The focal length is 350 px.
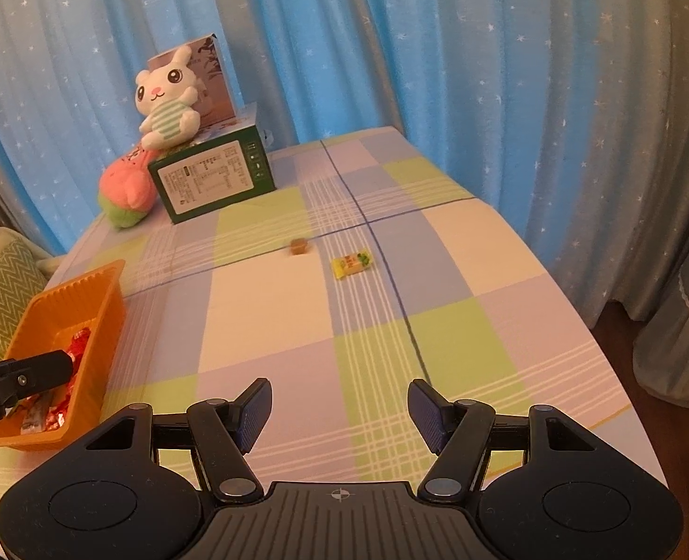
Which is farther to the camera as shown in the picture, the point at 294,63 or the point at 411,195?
the point at 294,63

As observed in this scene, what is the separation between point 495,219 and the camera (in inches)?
17.20

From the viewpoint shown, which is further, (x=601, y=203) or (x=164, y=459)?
(x=601, y=203)

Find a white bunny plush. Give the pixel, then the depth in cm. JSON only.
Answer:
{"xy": [167, 104], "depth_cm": 49.8}

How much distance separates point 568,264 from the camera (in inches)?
41.72

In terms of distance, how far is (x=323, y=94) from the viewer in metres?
0.824

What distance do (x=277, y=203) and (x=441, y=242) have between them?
0.283 meters

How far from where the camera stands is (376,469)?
0.237 meters

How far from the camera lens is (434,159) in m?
0.909

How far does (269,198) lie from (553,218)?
35.08 inches

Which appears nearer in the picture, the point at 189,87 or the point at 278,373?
the point at 278,373

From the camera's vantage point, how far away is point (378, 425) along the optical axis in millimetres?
266

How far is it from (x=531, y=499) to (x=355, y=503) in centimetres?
3.2

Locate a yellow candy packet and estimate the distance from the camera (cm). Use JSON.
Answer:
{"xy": [351, 266], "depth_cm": 40.3}

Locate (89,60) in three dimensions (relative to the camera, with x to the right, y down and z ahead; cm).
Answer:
(-70.9, -63.6, 64.7)

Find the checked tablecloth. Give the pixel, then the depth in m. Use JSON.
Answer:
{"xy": [269, 315], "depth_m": 0.381}

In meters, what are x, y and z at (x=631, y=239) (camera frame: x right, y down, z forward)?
(0.890, -0.142, 0.821)

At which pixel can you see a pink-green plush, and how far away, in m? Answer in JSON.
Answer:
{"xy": [126, 193], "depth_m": 0.576}

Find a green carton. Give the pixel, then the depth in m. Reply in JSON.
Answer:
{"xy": [214, 178], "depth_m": 0.564}

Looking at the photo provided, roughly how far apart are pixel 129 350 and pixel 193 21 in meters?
0.807

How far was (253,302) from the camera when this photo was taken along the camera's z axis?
401 mm

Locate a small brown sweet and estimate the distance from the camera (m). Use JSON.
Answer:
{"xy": [298, 246], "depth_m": 0.453}

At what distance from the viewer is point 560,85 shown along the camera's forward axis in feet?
2.234
